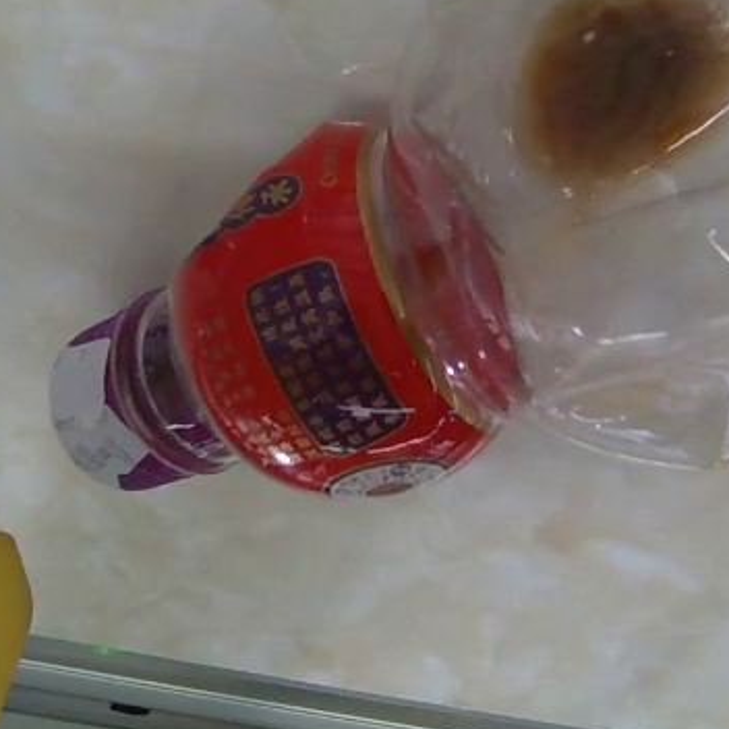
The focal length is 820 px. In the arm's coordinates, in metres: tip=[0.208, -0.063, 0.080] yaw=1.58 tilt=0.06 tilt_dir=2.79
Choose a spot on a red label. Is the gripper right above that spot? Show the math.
Red label: pixel (307, 369)
Going straight down, the gripper lands at: (429, 465)
Gap right in the image ~ -0.016 m
Gap up in the image ~ 0.016 m
Image right, in the arm's axes = (cos(yaw), sin(yaw)) = (cos(1.58), sin(1.58)) = (-0.009, 1.000)
Image up, in the arm's axes = (-sin(yaw), cos(yaw)) = (-1.000, -0.009)
Move = gap right * image right + gap up * image up = -0.016 * (-0.009, 1.000) + 0.016 * (-1.000, -0.009) = (-0.016, -0.016) m
New position = tip + move = (0.208, -0.063) + (-0.016, -0.016) = (0.192, -0.079) m
Distance to move = sqrt((-0.016)**2 + (-0.016)**2) = 0.023 m
Lined up (within 0.02 m)? 0.023 >= 0.02, so no
